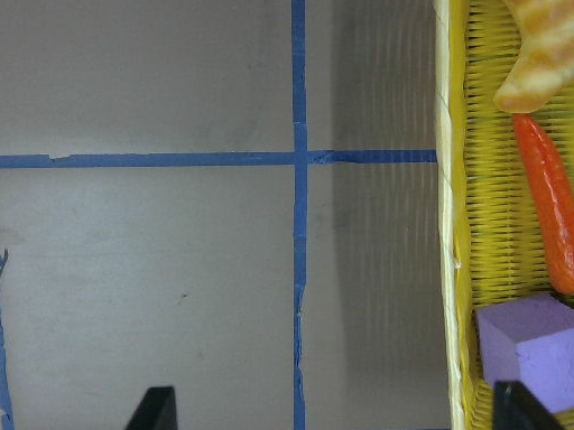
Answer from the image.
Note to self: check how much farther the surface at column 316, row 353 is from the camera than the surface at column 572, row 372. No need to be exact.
7 cm.
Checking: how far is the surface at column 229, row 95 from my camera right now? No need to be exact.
38 cm.
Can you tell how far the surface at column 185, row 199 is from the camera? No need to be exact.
40 cm.
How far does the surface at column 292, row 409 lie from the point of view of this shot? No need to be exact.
44 cm.
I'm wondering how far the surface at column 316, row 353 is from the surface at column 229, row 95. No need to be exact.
22 cm.
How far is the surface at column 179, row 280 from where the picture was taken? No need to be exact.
41 cm.
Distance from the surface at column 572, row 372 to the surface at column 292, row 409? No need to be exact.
22 cm.
